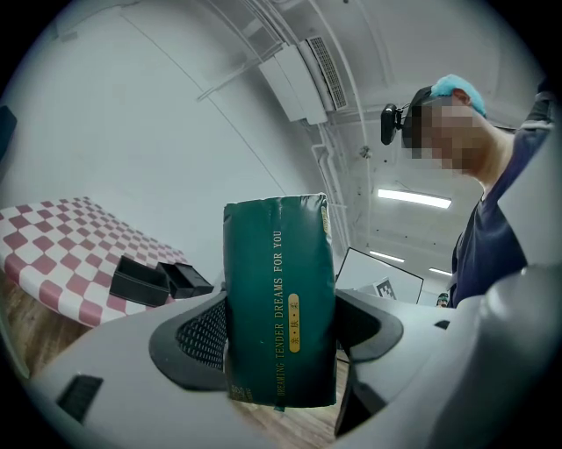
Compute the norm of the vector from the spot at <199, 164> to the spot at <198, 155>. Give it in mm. 87
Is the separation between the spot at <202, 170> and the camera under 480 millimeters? No.
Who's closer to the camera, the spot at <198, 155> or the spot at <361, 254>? spot at <198, 155>
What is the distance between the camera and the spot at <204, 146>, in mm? 1078
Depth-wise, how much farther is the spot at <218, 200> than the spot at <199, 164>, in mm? 230
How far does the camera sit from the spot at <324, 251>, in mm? 91
